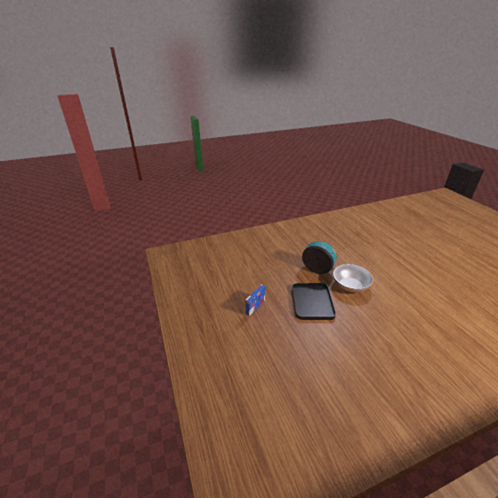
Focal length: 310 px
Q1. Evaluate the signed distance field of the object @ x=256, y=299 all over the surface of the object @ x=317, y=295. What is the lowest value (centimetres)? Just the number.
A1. 6.8

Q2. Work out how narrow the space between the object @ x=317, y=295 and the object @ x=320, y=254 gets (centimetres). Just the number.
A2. 3.8

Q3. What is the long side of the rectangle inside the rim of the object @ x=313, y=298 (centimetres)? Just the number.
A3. 10.9

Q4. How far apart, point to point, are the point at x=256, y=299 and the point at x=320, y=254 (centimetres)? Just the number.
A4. 20.7

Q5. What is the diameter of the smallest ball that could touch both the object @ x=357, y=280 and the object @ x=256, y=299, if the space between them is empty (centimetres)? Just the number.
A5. 17.8

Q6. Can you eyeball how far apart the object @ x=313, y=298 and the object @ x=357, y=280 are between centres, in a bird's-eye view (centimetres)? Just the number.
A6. 12.1

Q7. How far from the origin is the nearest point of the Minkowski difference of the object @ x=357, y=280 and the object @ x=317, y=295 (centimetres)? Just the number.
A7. 2.1

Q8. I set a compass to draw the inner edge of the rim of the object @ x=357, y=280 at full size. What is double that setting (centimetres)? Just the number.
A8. 9.2

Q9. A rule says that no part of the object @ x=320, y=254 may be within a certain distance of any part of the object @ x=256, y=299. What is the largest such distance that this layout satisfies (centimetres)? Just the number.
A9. 15.5

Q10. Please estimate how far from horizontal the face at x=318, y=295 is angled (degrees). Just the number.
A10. 0

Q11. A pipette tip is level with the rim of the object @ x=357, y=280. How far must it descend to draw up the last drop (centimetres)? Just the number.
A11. 2.8

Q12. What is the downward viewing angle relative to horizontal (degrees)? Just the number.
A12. 35

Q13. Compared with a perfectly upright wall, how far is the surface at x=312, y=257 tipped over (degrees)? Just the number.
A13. 0

